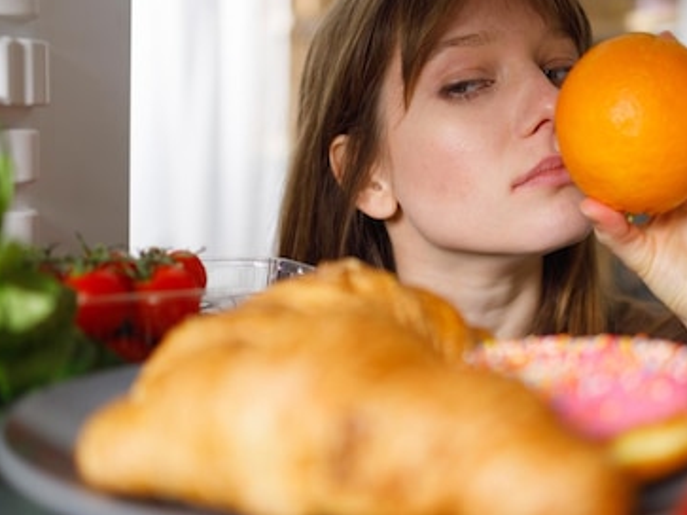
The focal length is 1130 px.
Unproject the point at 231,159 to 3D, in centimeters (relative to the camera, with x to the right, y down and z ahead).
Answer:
(-37, -33, 379)

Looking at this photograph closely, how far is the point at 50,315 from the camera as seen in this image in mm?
522

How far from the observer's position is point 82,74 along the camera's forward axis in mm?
1042

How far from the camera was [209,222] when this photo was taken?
12.3 feet

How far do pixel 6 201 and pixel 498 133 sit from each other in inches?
29.6

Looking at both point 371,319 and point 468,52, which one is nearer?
point 371,319

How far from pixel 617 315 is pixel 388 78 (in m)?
0.52

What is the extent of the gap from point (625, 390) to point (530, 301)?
102 cm

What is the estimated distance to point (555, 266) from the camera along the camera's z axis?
150cm

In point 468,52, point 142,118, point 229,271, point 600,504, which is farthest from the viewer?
point 142,118

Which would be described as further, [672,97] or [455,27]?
[455,27]

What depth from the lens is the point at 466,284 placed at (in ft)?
4.53

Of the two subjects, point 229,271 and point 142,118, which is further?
point 142,118

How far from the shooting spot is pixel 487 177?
3.89 feet

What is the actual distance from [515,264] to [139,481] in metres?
1.00

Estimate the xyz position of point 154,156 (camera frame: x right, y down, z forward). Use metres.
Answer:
(-0.62, -0.33, 3.70)

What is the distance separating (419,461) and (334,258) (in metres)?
1.15

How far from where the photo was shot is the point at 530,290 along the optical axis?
144 centimetres

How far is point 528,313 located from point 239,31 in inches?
99.3

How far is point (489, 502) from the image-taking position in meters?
0.36

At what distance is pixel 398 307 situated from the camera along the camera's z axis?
1.73ft

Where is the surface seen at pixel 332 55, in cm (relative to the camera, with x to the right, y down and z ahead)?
(-1, -26, 147)

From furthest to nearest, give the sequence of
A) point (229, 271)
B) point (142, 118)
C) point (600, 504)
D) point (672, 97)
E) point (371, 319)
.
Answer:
point (142, 118)
point (229, 271)
point (672, 97)
point (371, 319)
point (600, 504)
